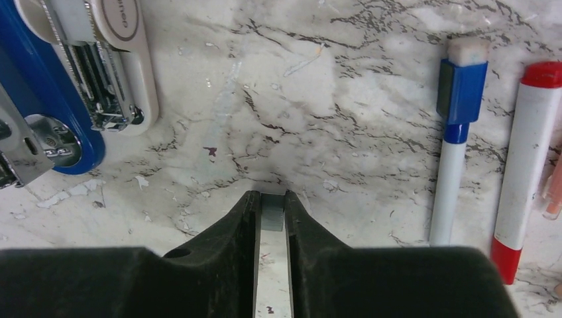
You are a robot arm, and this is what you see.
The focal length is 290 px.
> Depth ordering question: the surface at x=111, y=25 in front of the surface at x=342, y=224 relative to the camera? Answer in JSON.
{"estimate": true}
> what's the real distance the surface at x=502, y=55 to the surface at x=235, y=226
(Unit: centimeters) Answer in JSON.
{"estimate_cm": 11.8}
> Along the viewing direction, how far away is the surface at x=209, y=56? (Unit: centimeters) Answer in JSON.
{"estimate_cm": 11.8}
